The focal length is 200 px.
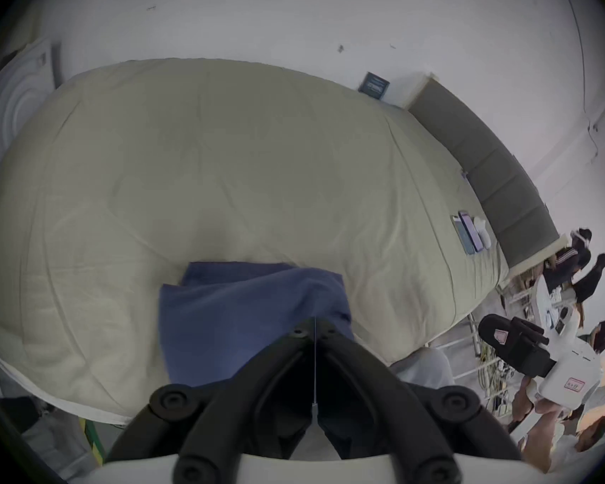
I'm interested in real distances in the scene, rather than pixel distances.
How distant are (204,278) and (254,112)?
428 mm

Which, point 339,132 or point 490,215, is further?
point 490,215

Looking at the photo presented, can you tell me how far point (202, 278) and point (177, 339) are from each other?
82 mm

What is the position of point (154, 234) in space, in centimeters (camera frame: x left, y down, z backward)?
(20.4, -0.8, -23.1)

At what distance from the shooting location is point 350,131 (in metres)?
0.551

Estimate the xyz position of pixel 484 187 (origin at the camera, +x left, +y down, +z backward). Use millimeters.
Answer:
(-874, -251, -677)

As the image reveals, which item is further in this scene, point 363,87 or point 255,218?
point 363,87

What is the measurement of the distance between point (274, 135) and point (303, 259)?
0.302 m

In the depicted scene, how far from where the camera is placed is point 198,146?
0.326m

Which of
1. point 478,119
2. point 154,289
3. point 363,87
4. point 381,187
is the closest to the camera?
point 154,289

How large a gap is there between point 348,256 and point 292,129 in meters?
0.341

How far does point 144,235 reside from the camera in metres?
0.225

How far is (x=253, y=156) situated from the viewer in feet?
1.175

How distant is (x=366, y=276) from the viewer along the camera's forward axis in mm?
318

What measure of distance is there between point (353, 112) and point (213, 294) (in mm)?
764

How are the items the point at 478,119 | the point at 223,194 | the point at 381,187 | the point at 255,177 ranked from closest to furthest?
1. the point at 223,194
2. the point at 255,177
3. the point at 381,187
4. the point at 478,119

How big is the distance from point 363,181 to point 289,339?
42.9 centimetres

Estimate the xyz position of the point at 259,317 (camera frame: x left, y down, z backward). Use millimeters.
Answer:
(49, 84, -214)

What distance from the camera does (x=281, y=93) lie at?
1.803ft

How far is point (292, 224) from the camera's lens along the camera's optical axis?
1.035 feet

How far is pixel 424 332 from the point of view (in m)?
0.304

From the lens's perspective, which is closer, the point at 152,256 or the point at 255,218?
the point at 152,256

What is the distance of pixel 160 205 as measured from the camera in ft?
0.826
